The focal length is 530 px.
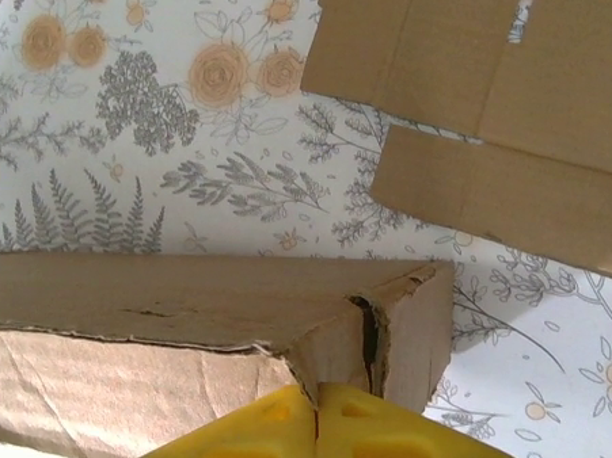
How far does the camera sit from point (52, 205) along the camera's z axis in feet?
1.192

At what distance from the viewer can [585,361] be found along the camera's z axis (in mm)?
248

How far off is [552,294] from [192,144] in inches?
8.60

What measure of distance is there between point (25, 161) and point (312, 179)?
21.8cm

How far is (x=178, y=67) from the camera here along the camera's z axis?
12.97 inches

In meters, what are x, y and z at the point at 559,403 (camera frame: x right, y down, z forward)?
(0.120, 0.083, 0.252)

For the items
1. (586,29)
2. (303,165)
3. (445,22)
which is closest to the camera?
(586,29)

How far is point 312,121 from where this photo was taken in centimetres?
29.8

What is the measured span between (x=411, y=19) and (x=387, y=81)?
0.036 m

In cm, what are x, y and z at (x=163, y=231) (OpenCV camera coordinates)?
(-8.9, 0.1, 33.1)

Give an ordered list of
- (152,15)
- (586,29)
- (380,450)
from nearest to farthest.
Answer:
(380,450)
(586,29)
(152,15)

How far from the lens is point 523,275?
258 mm

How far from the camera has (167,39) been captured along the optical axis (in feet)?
1.092

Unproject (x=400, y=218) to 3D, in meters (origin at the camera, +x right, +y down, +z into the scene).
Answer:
(0.050, -0.006, 0.280)

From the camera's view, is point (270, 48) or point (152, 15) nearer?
point (270, 48)

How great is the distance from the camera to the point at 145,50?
33.9 centimetres

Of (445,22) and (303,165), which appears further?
(303,165)

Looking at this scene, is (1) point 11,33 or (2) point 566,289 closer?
(2) point 566,289

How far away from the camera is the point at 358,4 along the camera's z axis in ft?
0.941

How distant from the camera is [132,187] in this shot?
1.115ft

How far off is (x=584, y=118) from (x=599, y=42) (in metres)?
0.037

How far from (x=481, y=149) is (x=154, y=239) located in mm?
201

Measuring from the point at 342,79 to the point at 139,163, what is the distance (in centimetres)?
14.2
